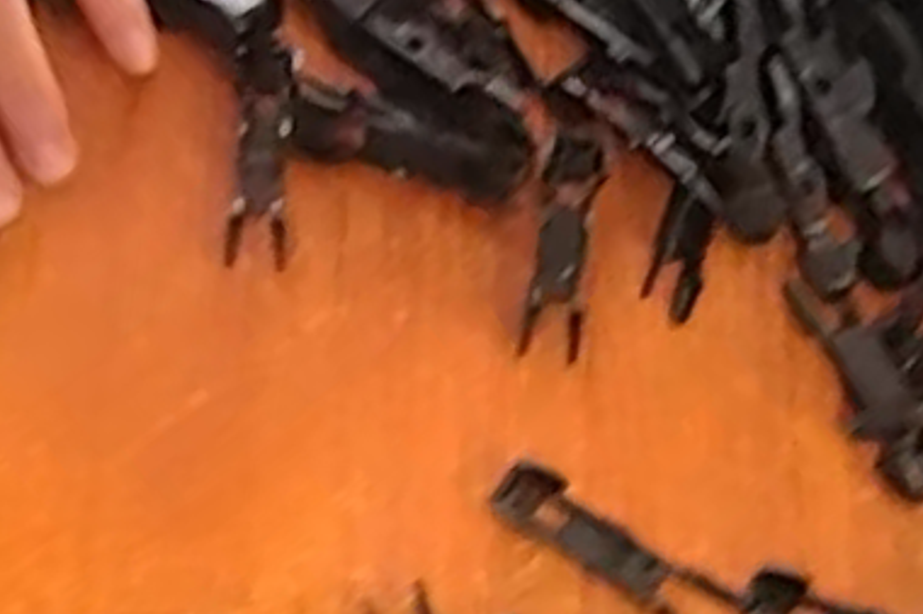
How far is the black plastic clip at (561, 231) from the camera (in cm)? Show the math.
Edges: (598, 138), (566, 363)
Real span ≈ 5.2 cm
Span in pixels = √((598 - 566)² + (363 - 138)²) = 227 px
Focal length ≈ 1550 px
Depth = focal length × real span / span in pixels = 1550 × 5.2 / 227 = 35.5 cm
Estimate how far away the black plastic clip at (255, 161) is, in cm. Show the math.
Edges: (246, 36), (235, 261)
Real span ≈ 5.2 cm
Span in pixels = √((246 - 235)² + (261 - 36)²) = 225 px
Depth = focal length × real span / span in pixels = 1550 × 5.2 / 225 = 35.8 cm
